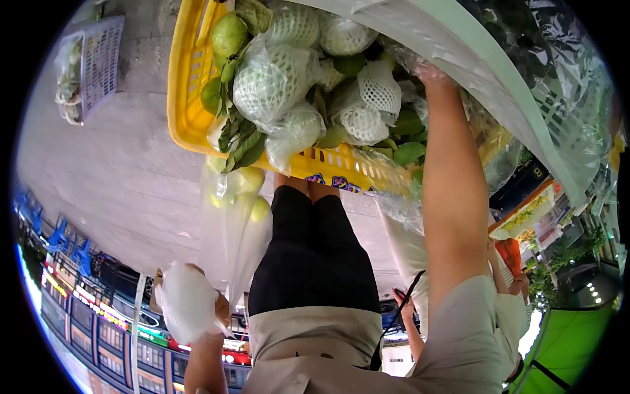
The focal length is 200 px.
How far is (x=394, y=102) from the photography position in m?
0.317

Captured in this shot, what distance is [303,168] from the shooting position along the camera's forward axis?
350mm

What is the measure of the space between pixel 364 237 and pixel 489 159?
1.397 m

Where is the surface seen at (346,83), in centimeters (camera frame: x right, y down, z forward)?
(4.3, -21.8, 33.9)

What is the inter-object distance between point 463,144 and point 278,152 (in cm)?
28.1

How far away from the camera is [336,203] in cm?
67.4

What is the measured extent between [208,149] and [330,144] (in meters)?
0.217

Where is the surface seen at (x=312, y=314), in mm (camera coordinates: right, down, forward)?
(-25, 255, 390)

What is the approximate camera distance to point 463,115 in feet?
0.843

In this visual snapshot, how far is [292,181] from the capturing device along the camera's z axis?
2.023 feet

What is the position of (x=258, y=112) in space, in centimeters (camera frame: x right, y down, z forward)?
(-7.9, -10.4, 22.1)

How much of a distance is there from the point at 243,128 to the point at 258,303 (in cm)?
39.5

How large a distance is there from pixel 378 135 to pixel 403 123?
0.114 m

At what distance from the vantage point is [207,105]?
287 mm

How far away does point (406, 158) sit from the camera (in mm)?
426

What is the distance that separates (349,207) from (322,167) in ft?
3.434

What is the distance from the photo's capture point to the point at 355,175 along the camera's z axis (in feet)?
1.296

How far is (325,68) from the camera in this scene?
0.302 meters
